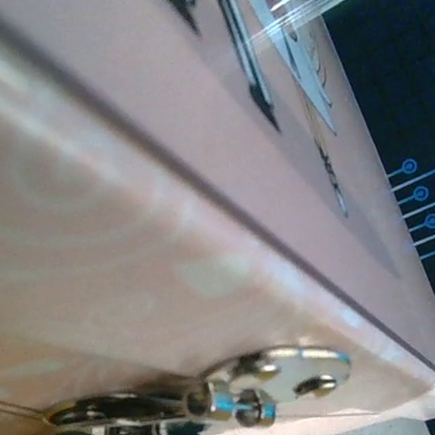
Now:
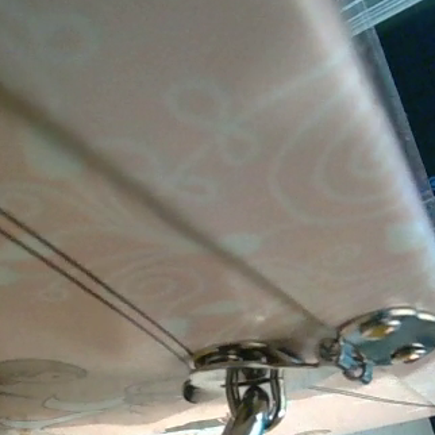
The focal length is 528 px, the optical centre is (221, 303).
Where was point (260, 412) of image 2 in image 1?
moved
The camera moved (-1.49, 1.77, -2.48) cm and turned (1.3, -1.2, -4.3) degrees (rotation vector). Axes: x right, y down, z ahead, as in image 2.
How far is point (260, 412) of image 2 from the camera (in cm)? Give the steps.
In image 1: it moved, so can't triangulate
Depth ≈ 7.5 cm
